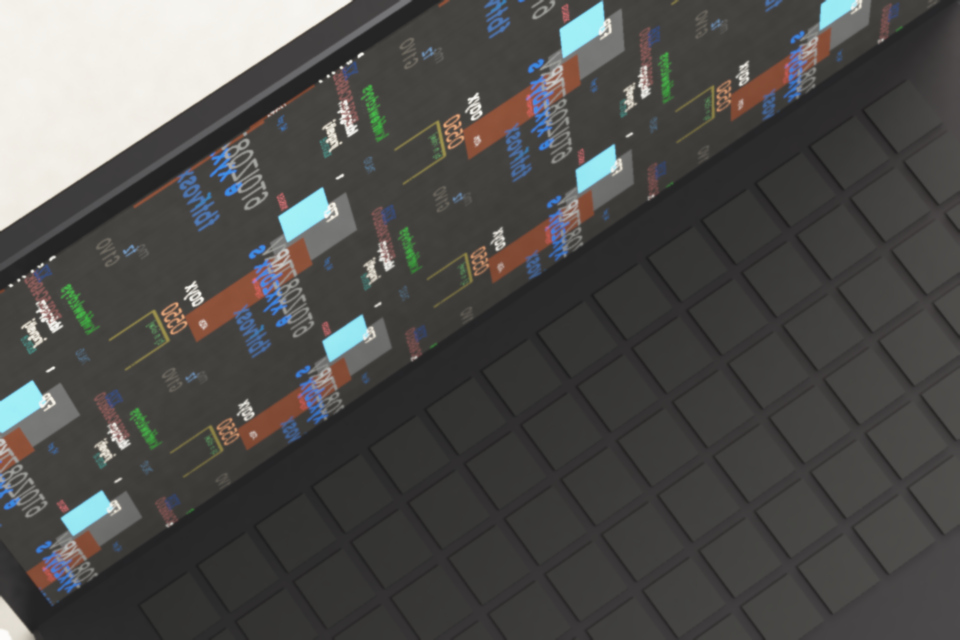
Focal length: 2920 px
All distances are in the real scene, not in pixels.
As the crow flies, point (888, 302) to point (163, 293) is 0.233 m.
The camera sees point (402, 354) at a depth of 0.798 m.
In the comparison between point (806, 307) and point (437, 142), the closer to the camera is point (437, 142).
Between point (163, 293) and point (888, 302), the more distant from the lens is point (888, 302).
The camera is separated from point (892, 617) by 0.792 m.
Point (548, 239) has a depth from the camera of 0.796 m.
The distance separating point (402, 354) and point (806, 307) is roughly 0.115 m.
The distance of point (892, 617) from point (548, 239) is about 0.139 m.
